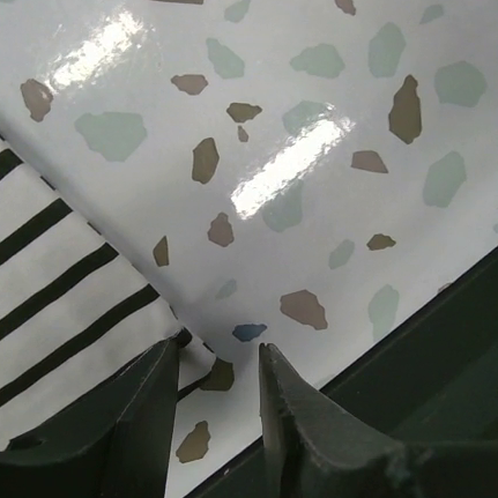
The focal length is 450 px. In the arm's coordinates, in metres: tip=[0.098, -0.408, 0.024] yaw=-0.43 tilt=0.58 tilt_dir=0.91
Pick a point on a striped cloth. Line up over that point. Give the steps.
Striped cloth: pixel (5, 309)
Where the gripper would land: (213, 337)
Gap right in the image ≈ -0.067 m
Gap up in the image ≈ 0.014 m
Image right, in the arm's axes = (cos(yaw), sin(yaw)) = (cos(-0.43), sin(-0.43)) = (0.909, -0.417)
Image up, in the arm's axes = (-sin(yaw), cos(yaw)) = (0.417, 0.909)
Move = gap right × image right + gap up × image up = -0.067 × (0.909, -0.417) + 0.014 × (0.417, 0.909) = (-0.055, 0.041) m
Goal = tip + move = (0.098, -0.408) + (-0.055, 0.041) = (0.043, -0.367) m
Distance to move = √((-0.055)² + 0.041²) = 0.069 m
Lined up already (within 0.02 m)? 0.069 ≥ 0.02, so no
